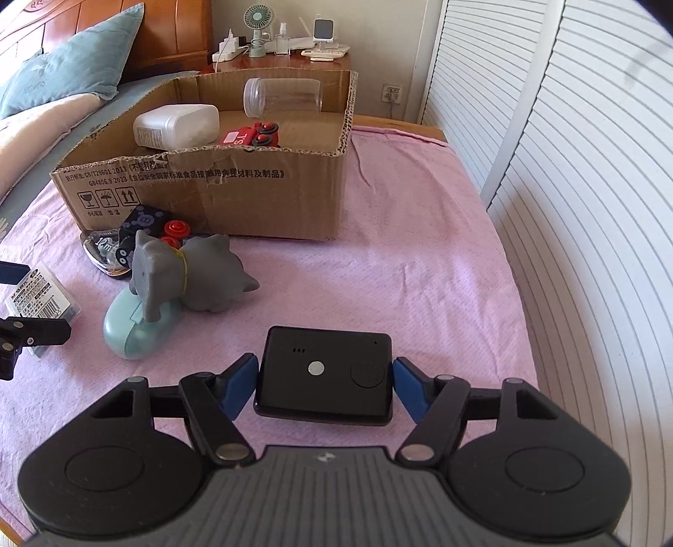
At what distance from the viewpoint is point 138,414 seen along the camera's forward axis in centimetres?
6.7

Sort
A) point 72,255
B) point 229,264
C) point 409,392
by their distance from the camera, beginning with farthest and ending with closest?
1. point 72,255
2. point 229,264
3. point 409,392

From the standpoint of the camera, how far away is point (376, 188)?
0.944 feet

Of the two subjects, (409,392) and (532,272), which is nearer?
(409,392)

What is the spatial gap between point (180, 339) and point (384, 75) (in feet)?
4.31

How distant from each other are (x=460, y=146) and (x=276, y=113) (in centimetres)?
66.4

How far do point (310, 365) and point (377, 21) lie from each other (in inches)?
51.66

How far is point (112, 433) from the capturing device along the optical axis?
0.05m

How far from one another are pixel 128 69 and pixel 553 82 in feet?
4.33

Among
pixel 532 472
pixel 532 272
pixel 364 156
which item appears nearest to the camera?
pixel 532 472

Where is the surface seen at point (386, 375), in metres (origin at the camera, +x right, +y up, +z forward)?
(0.026, -0.037, 0.128)

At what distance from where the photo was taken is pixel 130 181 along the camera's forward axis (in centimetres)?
18.7

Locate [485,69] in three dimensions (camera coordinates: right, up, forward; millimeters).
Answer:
(409, 559, 578)

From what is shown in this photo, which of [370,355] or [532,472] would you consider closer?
[532,472]

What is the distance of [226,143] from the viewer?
242 mm

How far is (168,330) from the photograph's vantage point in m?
0.17

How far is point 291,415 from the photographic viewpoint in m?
0.12

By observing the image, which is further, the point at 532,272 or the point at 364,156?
the point at 532,272

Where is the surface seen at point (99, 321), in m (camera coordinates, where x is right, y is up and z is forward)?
(-0.165, -0.024, 0.185)

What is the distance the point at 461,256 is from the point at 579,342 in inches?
10.23

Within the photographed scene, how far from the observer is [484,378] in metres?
0.17

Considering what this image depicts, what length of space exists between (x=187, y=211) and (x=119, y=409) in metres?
0.17

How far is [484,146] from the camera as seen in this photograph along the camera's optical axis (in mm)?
649
